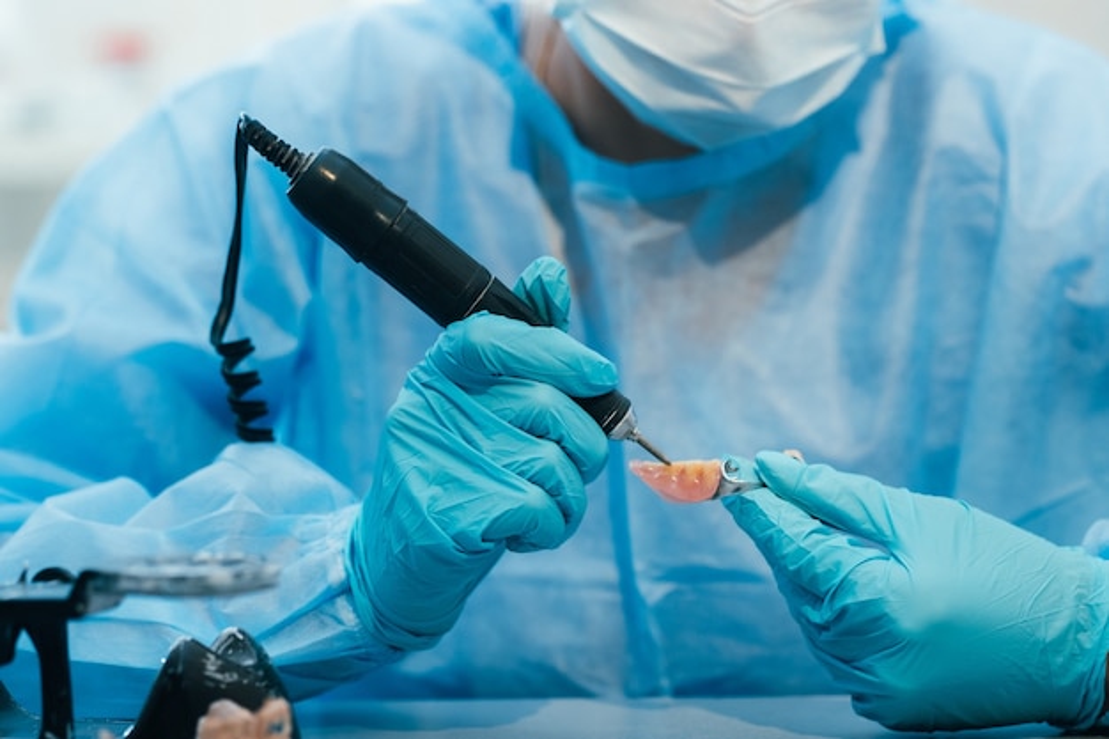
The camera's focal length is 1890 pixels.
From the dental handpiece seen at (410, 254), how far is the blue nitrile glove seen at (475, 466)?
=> 3.0 inches
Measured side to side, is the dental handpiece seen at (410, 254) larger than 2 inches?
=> No
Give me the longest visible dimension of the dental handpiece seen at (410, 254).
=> 7.2 inches
